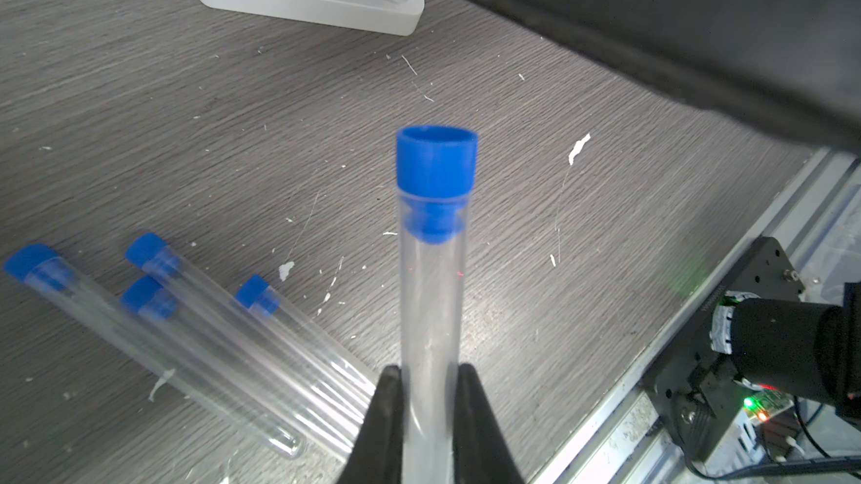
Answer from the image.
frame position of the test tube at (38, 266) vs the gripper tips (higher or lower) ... Higher.
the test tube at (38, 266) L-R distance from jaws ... Left 17 cm.
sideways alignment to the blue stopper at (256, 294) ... Left 9 cm.
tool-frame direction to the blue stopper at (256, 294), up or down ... Down.
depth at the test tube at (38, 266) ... 15 cm.
